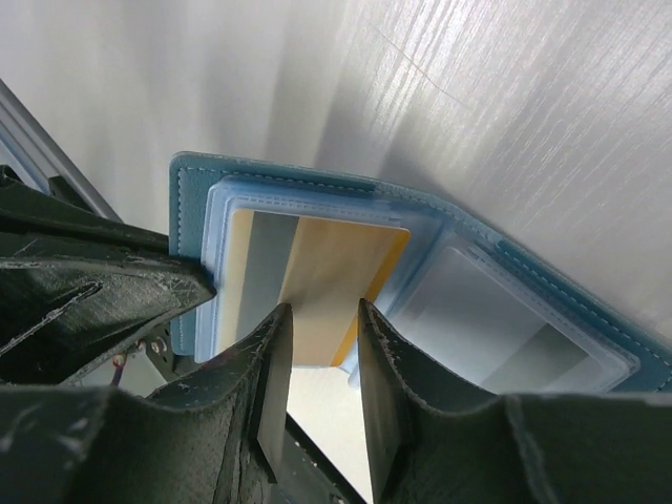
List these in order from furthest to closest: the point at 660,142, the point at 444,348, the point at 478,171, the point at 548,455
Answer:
the point at 444,348 > the point at 478,171 > the point at 660,142 > the point at 548,455

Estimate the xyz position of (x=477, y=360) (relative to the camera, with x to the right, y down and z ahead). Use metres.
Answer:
(0.046, 0.034, 0.134)

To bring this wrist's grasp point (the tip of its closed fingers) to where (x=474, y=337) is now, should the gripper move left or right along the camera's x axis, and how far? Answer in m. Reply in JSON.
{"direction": "right", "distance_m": 0.048}

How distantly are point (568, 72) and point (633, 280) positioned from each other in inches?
2.12

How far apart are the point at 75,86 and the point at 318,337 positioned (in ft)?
0.843

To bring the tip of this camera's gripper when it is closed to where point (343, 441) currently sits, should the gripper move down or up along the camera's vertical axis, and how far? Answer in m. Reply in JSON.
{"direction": "down", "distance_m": 0.082}

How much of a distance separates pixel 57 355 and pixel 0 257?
4.7 centimetres

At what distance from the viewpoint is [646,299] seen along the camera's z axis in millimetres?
102

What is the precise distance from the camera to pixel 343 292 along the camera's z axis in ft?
0.461

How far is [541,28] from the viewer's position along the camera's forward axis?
0.095 metres

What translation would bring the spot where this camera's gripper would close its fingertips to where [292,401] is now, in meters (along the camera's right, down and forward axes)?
(-0.022, 0.067, 0.095)

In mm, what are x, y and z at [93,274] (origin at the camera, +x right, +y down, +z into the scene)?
(-76, 6, 128)

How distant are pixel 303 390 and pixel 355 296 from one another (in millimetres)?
111

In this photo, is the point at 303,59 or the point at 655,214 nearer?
the point at 655,214

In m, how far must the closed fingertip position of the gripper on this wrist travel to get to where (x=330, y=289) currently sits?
0.013

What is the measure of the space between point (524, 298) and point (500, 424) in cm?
8.9

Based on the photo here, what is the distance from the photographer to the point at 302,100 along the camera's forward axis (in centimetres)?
15.1

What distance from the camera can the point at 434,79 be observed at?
0.382ft

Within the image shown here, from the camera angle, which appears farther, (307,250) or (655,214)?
(307,250)

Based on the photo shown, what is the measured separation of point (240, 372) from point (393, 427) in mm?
33

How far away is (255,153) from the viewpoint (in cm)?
18.0

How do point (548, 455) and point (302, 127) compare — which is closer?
point (548, 455)

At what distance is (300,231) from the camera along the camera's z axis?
0.121m

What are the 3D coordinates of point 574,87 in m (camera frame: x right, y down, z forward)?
(0.056, -0.039, 0.096)

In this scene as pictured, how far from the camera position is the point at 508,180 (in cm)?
11.3

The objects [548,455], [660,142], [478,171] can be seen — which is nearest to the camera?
[548,455]

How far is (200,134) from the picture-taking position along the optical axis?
203 millimetres
